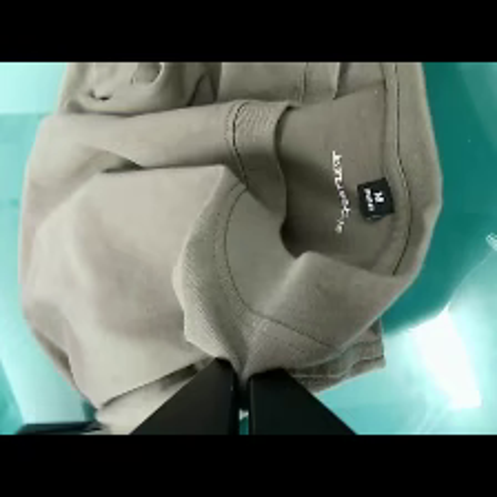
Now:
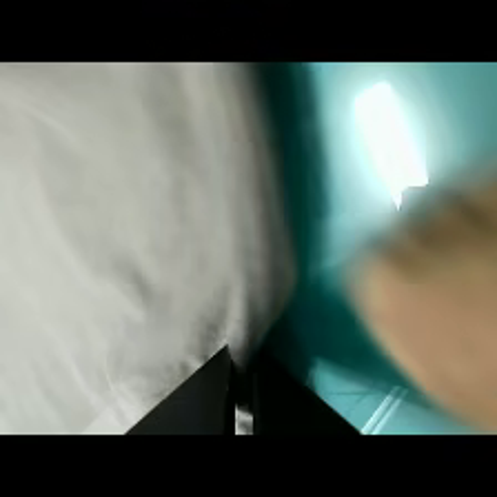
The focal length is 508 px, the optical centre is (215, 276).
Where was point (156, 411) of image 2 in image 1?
on the gripper
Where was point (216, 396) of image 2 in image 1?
on the gripper
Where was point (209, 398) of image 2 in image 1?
on the gripper
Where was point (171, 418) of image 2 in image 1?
on the gripper
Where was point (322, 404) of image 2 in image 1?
on the gripper
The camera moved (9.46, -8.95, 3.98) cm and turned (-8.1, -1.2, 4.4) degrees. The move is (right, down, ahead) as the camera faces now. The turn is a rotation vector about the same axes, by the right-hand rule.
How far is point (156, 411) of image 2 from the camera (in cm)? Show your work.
In image 1: it moves with the camera, so can't triangulate
Depth by eye: about 13.8 cm
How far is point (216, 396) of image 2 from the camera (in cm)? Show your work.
In image 1: it moves with the camera, so can't triangulate
Depth by eye: about 15.0 cm
